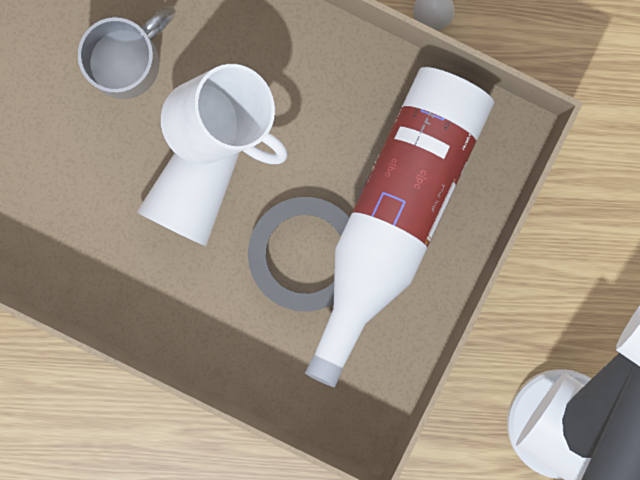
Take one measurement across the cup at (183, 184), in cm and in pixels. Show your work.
Physical size ≈ 6.2 cm
Opposite edges: (160, 176), (222, 199)
Size in pixels = √((222 - 160)² + (199 - 176)²) = 66 px
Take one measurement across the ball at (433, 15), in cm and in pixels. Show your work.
Physical size ≈ 3.7 cm
Opposite edges: (414, 15), (453, 15)
Size in pixels = 453 - 414 = 39 px
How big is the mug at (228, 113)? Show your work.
Physical size ≈ 10.9 cm
Opposite edges: (161, 113), (273, 113)
Size in pixels = 273 - 161 = 112 px
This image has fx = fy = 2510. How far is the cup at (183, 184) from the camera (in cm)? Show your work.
Distance from the camera = focal length × physical size / size in pixels = 2510 × 6.2 / 66 = 235.8 cm
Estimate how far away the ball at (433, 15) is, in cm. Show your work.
Distance from the camera = focal length × physical size / size in pixels = 2510 × 3.7 / 39 = 238.1 cm
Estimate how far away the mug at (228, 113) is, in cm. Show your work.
Distance from the camera = focal length × physical size / size in pixels = 2510 × 10.9 / 112 = 244.3 cm
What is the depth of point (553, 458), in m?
2.223
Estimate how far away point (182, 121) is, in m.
2.306
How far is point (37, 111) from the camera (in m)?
2.438
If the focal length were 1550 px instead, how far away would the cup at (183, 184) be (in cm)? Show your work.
Distance from the camera = focal length × physical size / size in pixels = 1550 × 6.2 / 66 = 145.6 cm
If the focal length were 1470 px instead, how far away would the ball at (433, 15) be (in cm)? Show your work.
Distance from the camera = focal length × physical size / size in pixels = 1470 × 3.7 / 39 = 139.5 cm
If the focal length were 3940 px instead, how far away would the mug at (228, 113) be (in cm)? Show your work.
Distance from the camera = focal length × physical size / size in pixels = 3940 × 10.9 / 112 = 383.4 cm
